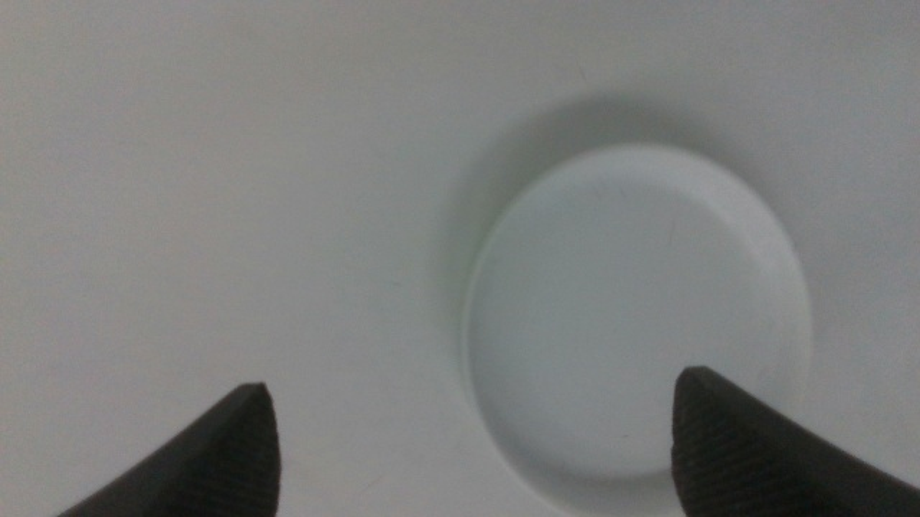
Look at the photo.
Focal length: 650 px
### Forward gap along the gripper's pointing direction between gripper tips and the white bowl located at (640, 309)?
20.7 cm

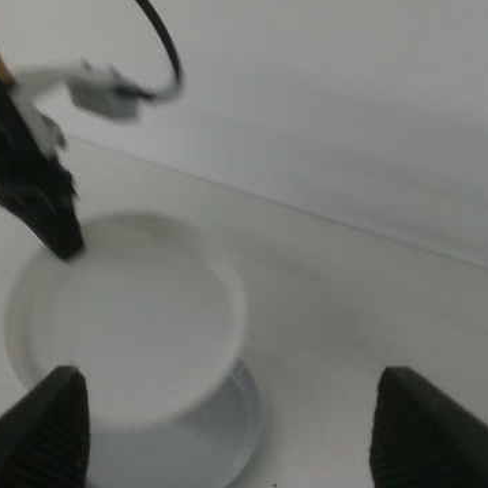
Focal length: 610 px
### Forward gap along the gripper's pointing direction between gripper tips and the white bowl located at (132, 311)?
31.9 cm

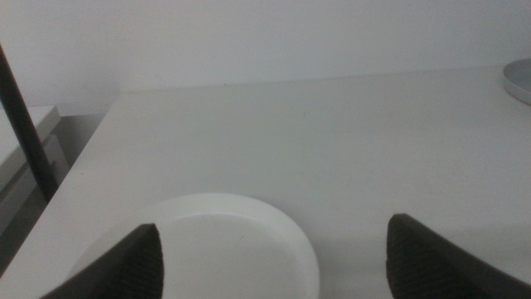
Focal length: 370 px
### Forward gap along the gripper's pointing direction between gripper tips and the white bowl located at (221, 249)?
15.9 cm

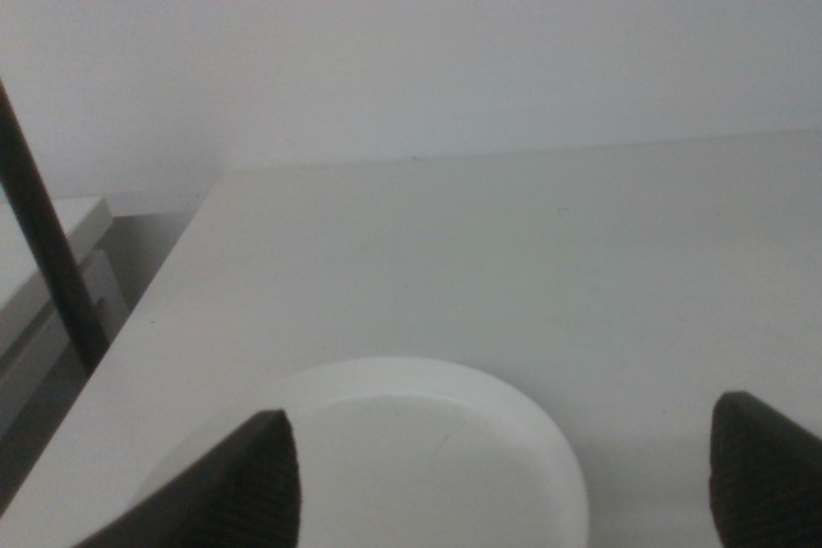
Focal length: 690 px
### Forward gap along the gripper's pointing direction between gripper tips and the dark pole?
26.9 cm

